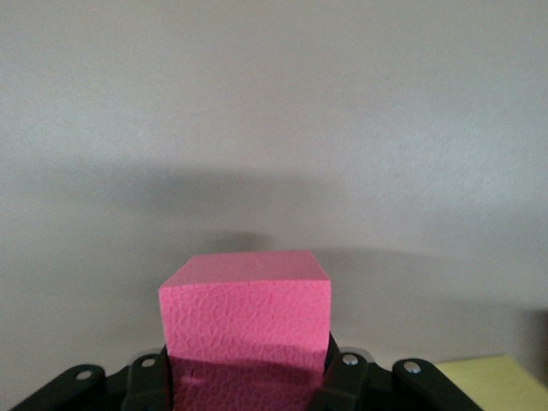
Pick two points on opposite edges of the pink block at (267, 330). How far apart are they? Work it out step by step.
True size ≈ 5.7 cm
Opposite edges: (164, 330), (328, 330)
Size in the image = 328 − 164 = 164 px
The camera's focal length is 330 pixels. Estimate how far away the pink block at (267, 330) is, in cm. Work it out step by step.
Depth = focal length × true size ÷ size in the image = 330 × 5.7 ÷ 164 = 11.5 cm
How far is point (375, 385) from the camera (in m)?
0.105
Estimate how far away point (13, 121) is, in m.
0.253
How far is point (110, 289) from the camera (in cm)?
25.5
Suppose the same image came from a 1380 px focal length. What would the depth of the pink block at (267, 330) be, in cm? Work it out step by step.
Depth = focal length × true size ÷ size in the image = 1380 × 5.7 ÷ 164 = 48.0 cm
